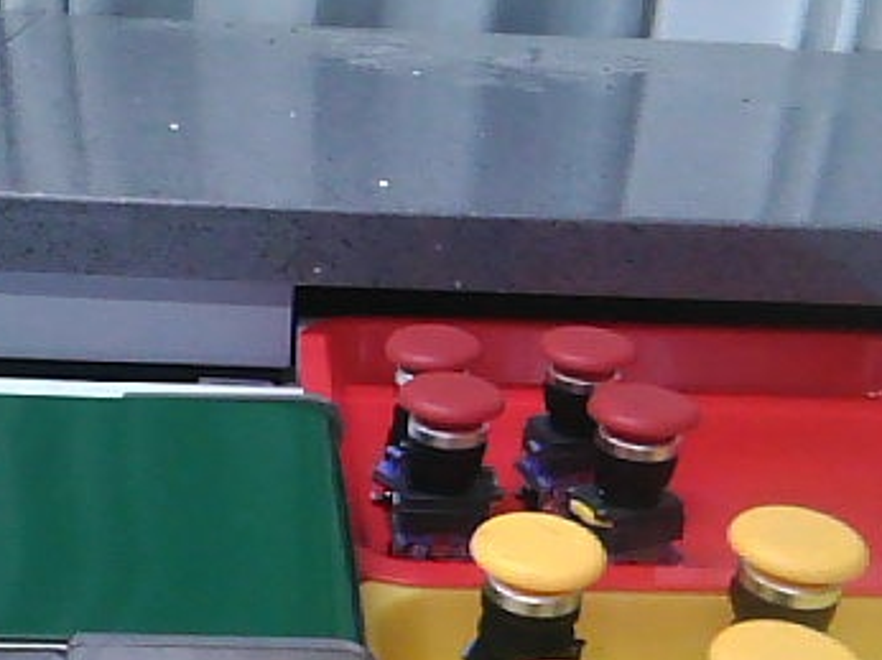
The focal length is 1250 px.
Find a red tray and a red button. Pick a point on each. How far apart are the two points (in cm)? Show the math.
Red tray: at (878, 429), depth ~ 61.4 cm
Red button: at (638, 414), depth ~ 43.8 cm
Difference in the image plane ~ 16.5 cm
Depth difference = 61.4 - 43.8 = 17.6 cm
Distance = sqrt(difference in the image plane**2 + depth difference**2) = sqrt(16.5**2 + 17.6**2) = 24.1 cm
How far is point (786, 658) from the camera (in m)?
0.315
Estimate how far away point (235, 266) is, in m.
0.604
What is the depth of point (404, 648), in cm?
42.1
